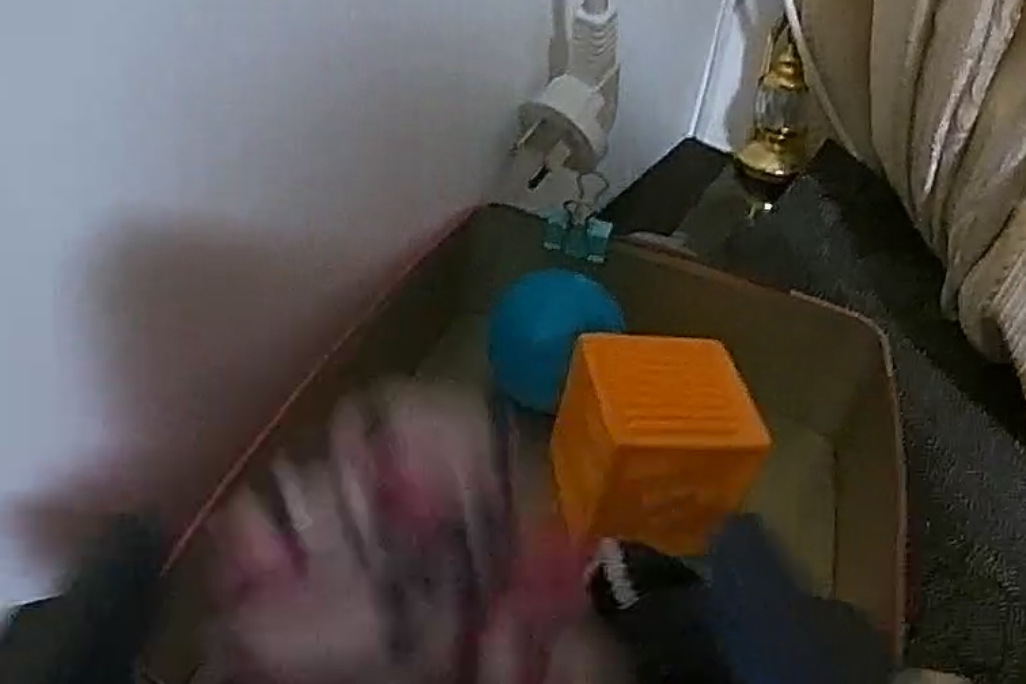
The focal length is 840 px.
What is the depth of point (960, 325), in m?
0.404
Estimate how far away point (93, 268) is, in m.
0.179
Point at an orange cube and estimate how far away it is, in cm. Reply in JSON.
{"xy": [659, 445], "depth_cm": 23.4}
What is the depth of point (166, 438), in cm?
22.4
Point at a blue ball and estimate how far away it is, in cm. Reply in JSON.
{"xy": [545, 310], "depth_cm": 29.9}
